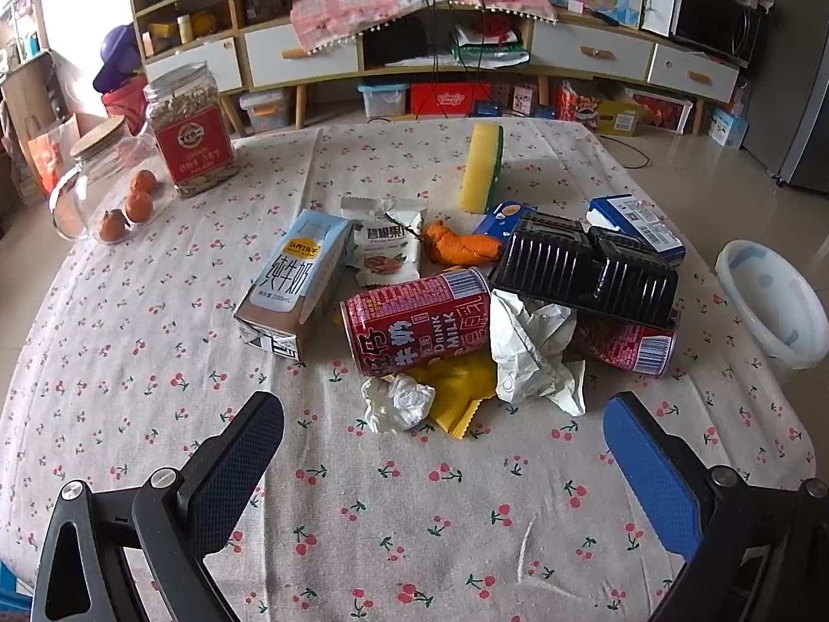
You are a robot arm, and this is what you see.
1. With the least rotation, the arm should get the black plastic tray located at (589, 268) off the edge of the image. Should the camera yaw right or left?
left
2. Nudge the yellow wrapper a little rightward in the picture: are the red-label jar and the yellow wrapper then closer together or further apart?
further apart
